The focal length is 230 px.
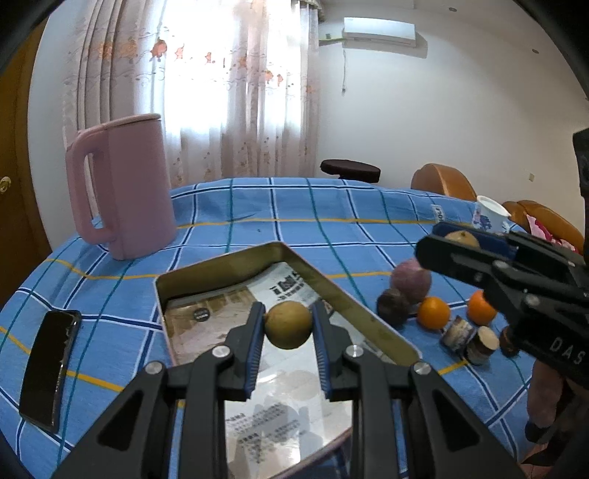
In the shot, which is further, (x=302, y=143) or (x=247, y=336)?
(x=302, y=143)

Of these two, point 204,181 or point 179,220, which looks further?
point 204,181

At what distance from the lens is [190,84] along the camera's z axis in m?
0.843

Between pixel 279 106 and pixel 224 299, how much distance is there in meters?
1.907

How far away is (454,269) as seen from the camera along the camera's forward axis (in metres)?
0.085

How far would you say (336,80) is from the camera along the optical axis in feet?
6.476

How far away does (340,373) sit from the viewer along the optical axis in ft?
0.235

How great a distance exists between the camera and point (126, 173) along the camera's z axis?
241mm

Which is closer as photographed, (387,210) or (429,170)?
(387,210)

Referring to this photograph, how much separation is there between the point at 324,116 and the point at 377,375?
2750 millimetres

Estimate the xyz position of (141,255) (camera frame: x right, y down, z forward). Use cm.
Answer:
(-23.0, 0.6, 29.8)

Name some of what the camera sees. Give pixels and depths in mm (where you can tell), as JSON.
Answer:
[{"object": "black phone", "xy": [50, 369]}, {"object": "white patterned cup", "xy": [490, 216]}, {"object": "purple fruit", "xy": [411, 281], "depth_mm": 208}, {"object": "dark fruit", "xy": [393, 305], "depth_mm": 201}, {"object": "small yellow-green fruit", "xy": [288, 324], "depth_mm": 101}, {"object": "open metal tin", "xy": [221, 264], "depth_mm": 233}]

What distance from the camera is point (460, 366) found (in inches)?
6.13

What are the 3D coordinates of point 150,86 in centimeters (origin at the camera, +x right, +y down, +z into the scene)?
(-60.2, -72.2, 64.3)

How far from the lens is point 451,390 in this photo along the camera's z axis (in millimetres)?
49

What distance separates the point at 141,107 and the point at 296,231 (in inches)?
35.93

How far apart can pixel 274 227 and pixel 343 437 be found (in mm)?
329

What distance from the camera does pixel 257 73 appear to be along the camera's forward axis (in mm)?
1181
